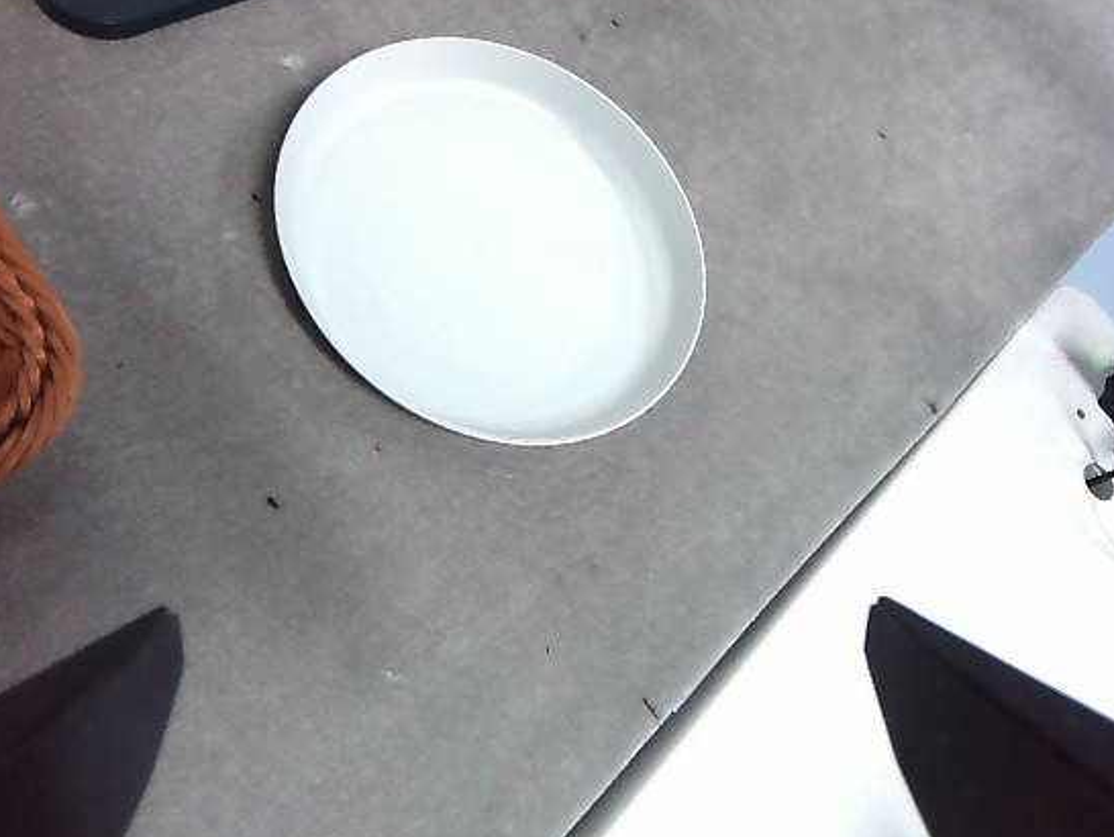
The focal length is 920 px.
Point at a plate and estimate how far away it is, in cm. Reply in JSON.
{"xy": [492, 245], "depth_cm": 39.5}
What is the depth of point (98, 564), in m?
0.300
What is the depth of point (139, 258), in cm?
33.9
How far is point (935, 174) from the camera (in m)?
0.528
